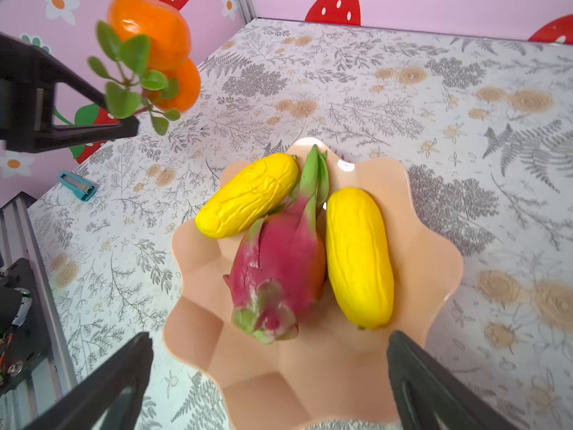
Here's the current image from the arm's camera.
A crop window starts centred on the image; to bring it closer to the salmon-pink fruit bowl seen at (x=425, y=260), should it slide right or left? Right.
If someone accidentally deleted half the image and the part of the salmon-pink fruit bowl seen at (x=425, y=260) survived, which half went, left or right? Left.
